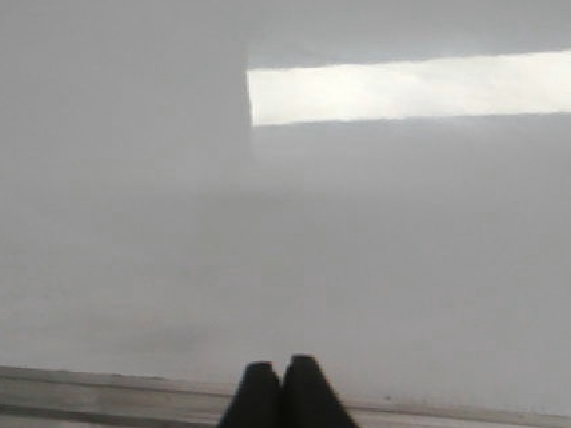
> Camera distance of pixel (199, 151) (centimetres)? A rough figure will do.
22
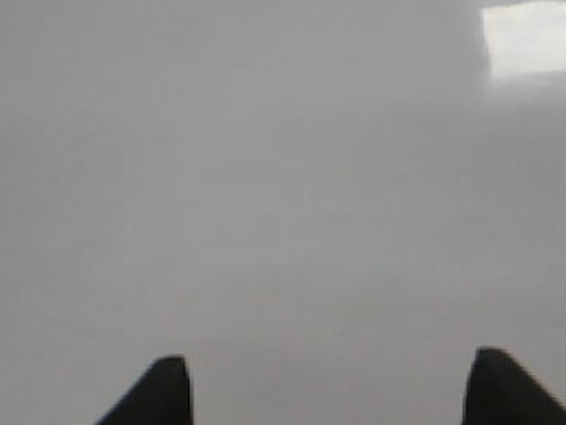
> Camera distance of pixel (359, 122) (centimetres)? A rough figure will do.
24
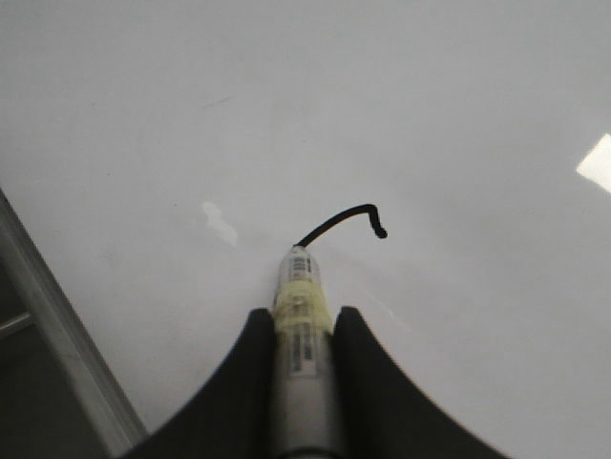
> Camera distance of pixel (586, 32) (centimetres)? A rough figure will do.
19
